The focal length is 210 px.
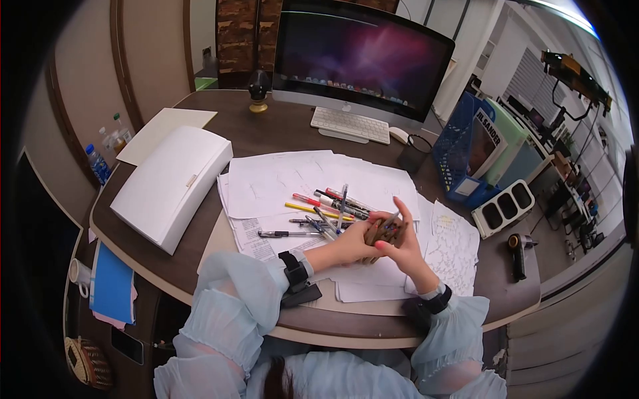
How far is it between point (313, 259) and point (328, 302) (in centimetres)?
10.1

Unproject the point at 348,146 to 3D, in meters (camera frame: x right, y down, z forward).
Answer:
(0.065, -0.158, 0.633)

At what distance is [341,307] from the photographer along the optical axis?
0.350 metres

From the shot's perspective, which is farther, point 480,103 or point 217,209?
point 480,103

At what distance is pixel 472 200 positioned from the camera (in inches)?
21.59

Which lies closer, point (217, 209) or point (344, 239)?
point (344, 239)

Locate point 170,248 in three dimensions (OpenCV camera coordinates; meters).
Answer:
(-0.325, 0.106, 0.318)

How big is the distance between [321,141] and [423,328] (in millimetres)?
580

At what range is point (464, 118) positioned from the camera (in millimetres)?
519

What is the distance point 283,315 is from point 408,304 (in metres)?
0.245

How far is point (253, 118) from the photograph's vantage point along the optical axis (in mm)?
659

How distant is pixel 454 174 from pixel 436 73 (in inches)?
13.02

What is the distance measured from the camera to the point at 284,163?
53.2 cm

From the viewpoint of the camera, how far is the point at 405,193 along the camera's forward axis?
0.526 meters

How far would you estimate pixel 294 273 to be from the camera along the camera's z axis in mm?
315

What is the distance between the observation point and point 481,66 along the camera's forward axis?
8.747 feet

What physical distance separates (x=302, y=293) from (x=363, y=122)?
0.602m

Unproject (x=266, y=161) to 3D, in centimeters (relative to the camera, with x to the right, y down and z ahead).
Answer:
(-16.6, -9.6, 53.1)

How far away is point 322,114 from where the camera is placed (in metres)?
0.689

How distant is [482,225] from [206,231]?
2.527ft

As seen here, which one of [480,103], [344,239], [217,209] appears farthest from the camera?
[480,103]

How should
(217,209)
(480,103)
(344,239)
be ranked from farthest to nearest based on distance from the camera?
1. (480,103)
2. (217,209)
3. (344,239)
